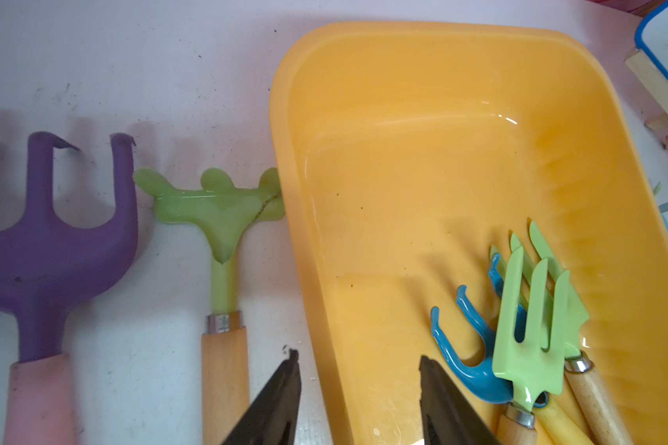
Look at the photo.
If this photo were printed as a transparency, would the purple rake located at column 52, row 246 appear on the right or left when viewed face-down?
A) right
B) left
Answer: A
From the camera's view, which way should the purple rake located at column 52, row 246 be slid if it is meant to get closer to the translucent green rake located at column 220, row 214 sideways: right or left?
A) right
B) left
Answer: A
